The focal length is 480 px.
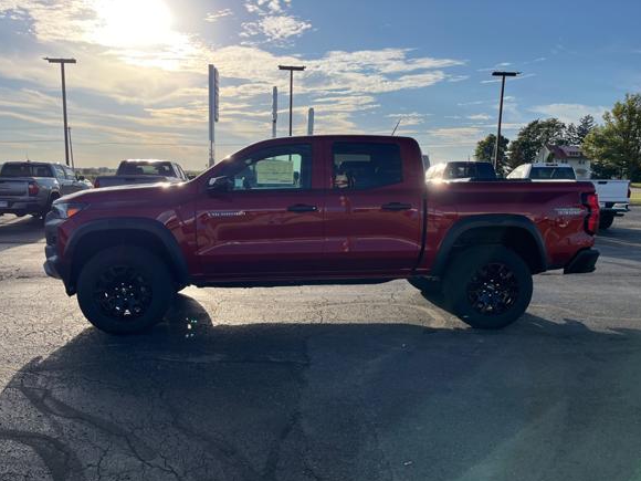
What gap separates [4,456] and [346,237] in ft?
10.8

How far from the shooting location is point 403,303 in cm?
614

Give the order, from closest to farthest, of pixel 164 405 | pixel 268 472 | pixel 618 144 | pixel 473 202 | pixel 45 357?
pixel 268 472 → pixel 164 405 → pixel 45 357 → pixel 473 202 → pixel 618 144

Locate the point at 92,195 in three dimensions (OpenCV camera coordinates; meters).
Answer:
(-2.27, -0.45, 4.72)

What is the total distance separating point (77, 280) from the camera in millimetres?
4736

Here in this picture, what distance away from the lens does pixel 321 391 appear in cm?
358

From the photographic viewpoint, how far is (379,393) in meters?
3.59

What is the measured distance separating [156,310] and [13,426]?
1795 mm

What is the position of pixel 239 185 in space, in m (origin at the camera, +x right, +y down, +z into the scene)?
(-0.82, -0.56, 4.84)

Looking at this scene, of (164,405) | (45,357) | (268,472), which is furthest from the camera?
(45,357)

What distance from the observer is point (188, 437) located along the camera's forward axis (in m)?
2.94

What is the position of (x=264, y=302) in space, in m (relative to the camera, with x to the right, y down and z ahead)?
(-0.72, 0.80, 6.18)

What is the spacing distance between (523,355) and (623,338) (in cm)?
131

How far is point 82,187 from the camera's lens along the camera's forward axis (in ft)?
58.8

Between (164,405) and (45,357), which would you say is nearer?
(164,405)

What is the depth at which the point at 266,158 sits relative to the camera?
16.0ft

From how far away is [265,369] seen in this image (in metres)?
3.98

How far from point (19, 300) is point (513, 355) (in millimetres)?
5774

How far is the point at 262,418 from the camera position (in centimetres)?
319

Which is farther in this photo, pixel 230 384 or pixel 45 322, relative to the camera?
pixel 45 322

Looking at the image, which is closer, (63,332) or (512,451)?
(512,451)

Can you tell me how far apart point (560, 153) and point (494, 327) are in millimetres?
85275

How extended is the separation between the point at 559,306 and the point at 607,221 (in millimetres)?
11266
